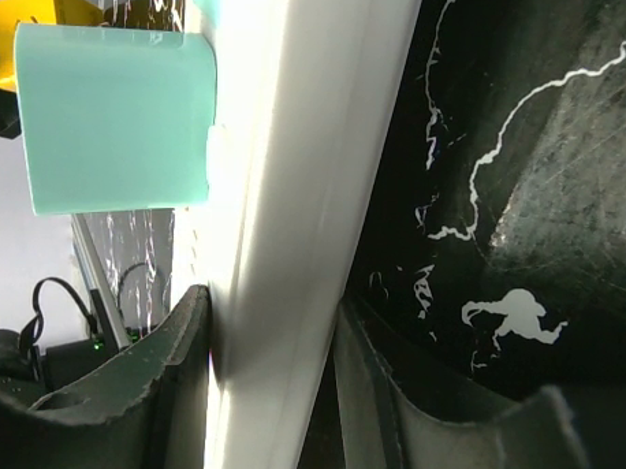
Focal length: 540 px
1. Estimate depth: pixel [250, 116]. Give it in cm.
~9.7 cm
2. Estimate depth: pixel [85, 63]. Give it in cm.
~11.4 cm
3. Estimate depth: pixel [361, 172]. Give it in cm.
~10.6 cm
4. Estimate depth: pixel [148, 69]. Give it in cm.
~11.8 cm
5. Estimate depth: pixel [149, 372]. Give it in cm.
~8.6 cm
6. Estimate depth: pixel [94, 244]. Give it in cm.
~59.2 cm
